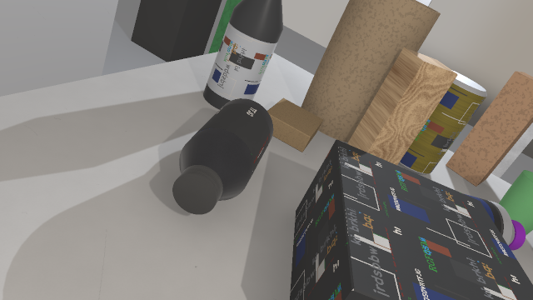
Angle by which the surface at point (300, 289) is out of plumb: 0°
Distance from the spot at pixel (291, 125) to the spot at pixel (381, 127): 3.9 inches
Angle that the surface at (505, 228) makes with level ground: 47°
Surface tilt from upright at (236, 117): 81°
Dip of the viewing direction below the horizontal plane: 27°
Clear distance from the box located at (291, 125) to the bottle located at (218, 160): 2.5 inches
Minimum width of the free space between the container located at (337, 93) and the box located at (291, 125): 0.4 inches
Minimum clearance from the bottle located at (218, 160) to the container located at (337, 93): 5.6 inches
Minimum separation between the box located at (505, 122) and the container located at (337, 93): 5.3 inches
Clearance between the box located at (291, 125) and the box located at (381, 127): 1.6 inches
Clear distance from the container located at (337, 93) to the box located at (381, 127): 0.3 inches
